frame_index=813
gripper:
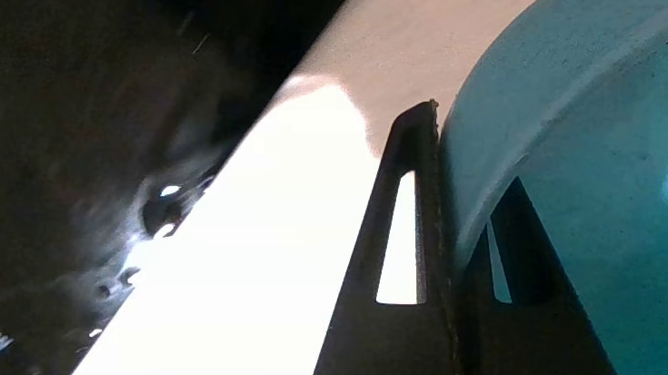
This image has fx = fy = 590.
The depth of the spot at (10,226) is 25.5 cm.
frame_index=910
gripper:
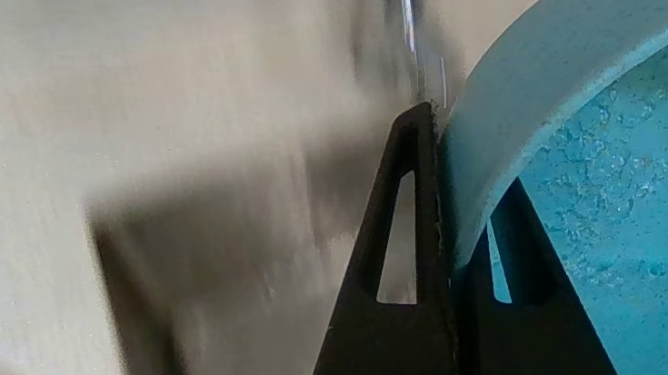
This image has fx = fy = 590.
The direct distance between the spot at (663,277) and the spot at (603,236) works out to 2.2 cm.
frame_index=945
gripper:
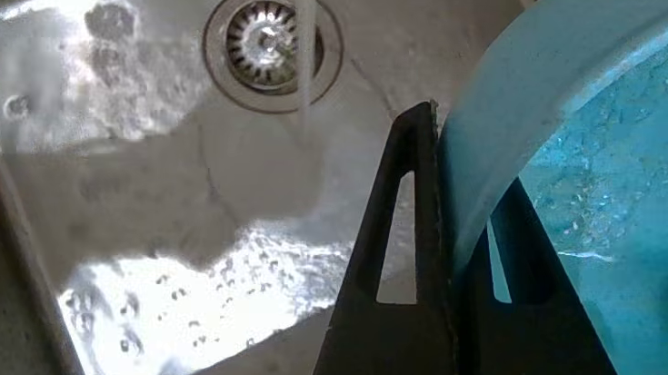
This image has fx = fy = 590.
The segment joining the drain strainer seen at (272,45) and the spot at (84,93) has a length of 15.6 cm.
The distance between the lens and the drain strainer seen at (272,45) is 50.5 cm.
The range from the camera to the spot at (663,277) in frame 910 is 16.3 cm.
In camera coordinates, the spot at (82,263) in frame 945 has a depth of 47.5 cm.
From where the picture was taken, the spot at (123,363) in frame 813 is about 27.0 cm away.
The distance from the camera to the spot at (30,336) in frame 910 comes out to 40.5 cm.
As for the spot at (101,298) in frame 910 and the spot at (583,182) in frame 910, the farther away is the spot at (101,298) in frame 910.
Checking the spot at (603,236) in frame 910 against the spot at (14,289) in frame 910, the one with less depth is the spot at (603,236) in frame 910.
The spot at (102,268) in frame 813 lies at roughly 26.4 cm from the camera.
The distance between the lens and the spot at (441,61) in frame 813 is 28.1 cm.
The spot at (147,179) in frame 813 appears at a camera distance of 26.3 cm.
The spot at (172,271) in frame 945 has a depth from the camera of 47.9 cm.
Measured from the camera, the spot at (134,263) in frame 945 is 47.8 cm away.
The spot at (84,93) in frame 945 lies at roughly 49.1 cm from the camera.
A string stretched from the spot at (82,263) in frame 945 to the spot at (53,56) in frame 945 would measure 16.9 cm.
